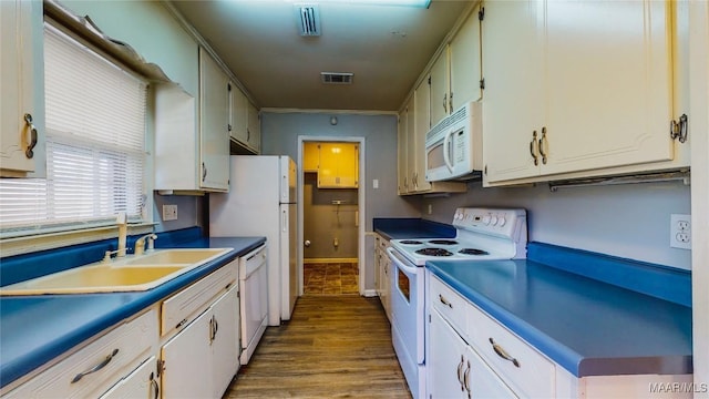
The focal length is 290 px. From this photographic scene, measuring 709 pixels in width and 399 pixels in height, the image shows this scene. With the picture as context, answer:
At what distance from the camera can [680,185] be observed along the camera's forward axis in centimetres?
89

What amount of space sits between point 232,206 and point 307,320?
52.0 inches

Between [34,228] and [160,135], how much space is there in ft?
3.21

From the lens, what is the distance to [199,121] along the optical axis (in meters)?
2.08

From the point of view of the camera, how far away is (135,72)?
1.81m

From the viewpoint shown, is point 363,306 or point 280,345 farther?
point 363,306

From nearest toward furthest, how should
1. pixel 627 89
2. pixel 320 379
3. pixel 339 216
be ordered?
1. pixel 627 89
2. pixel 320 379
3. pixel 339 216

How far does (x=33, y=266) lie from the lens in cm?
117

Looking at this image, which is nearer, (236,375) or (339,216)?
(236,375)

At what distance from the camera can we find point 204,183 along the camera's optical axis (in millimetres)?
2119

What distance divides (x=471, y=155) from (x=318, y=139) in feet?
7.64

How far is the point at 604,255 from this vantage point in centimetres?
115

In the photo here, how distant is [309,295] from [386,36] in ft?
9.77

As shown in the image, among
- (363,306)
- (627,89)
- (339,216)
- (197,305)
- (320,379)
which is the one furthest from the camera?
(339,216)

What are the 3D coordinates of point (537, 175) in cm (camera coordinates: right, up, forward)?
(73, 9, 116)

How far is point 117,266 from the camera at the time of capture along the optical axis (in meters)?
1.45

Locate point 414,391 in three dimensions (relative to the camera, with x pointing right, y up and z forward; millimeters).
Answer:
(345, -1097, 1678)

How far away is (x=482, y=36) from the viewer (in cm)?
158

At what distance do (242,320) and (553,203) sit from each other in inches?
81.9

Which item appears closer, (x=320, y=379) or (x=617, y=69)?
(x=617, y=69)

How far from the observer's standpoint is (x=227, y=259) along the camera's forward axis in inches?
68.9

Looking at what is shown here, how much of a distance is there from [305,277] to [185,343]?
11.3ft

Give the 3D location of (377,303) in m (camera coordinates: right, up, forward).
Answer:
(0.26, -1.20, 3.39)
